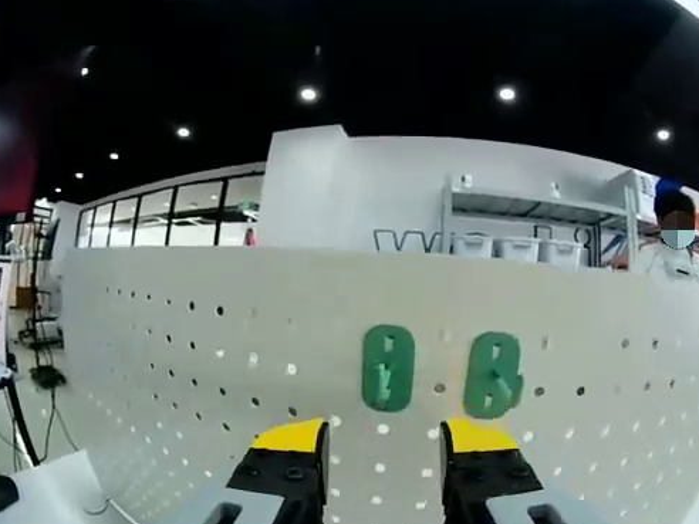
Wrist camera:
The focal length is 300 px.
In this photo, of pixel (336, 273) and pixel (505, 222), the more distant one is pixel (505, 222).
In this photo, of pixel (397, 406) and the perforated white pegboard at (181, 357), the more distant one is the perforated white pegboard at (181, 357).
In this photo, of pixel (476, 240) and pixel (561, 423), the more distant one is pixel (476, 240).
